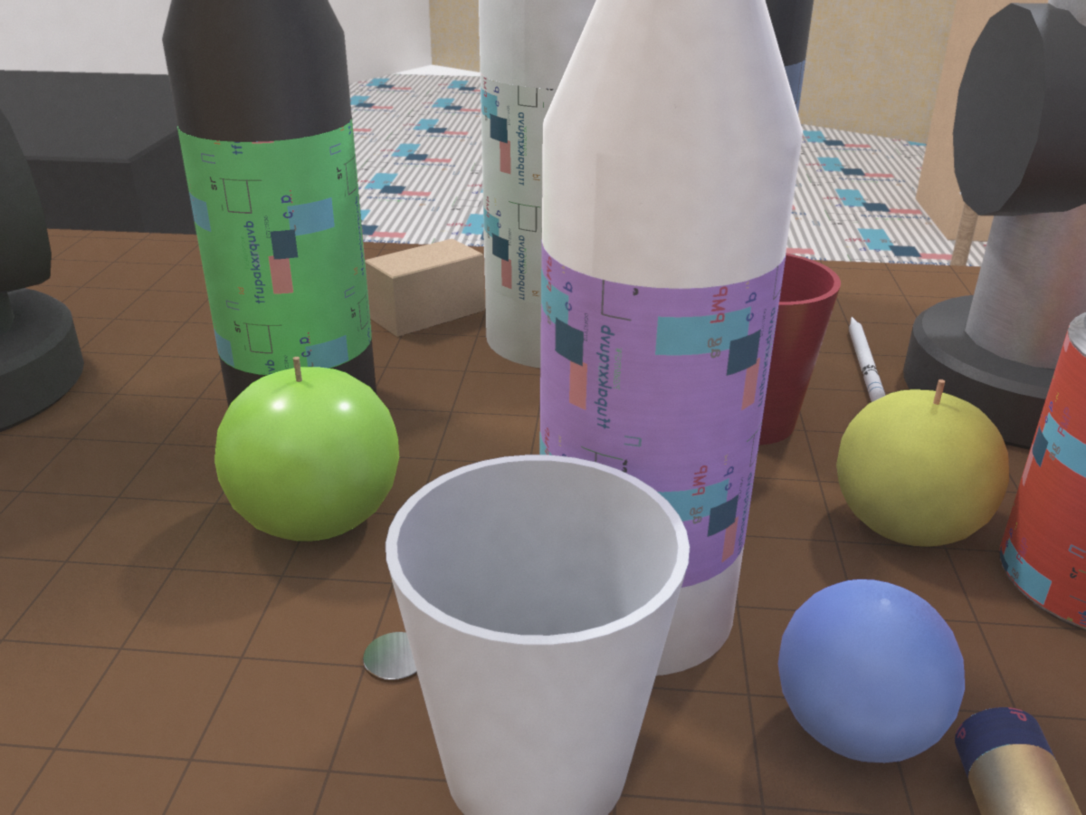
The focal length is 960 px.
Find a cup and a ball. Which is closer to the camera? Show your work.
Cup: at (537, 580), depth ≈ 31.4 cm
Ball: at (871, 671), depth ≈ 28.3 cm
Comparison: 28.3 < 31.4
Answer: ball
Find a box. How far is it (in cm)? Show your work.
Position in the image: (425, 286)
Edges: (416, 247), (436, 324)
Size in the image = √((436 − 416)² + (324 − 247)²) = 80 px
True size ≈ 5.0 cm
Depth = focal length × true size ÷ size in the image = 960 × 5.0 ÷ 80 = 60.0 cm
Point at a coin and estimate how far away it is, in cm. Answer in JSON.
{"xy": [390, 658], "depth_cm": 34.8}
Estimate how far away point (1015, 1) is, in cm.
245.3
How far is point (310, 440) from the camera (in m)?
0.371
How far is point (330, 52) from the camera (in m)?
0.404
